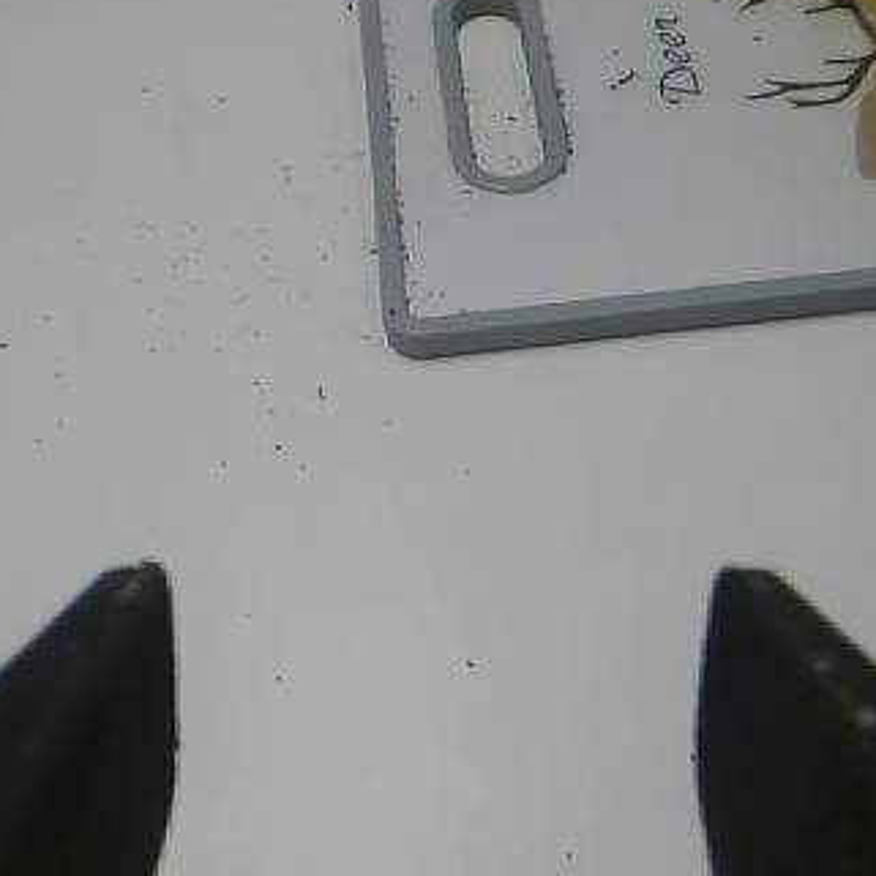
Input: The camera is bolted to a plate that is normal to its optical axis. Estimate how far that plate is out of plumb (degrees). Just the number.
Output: 56
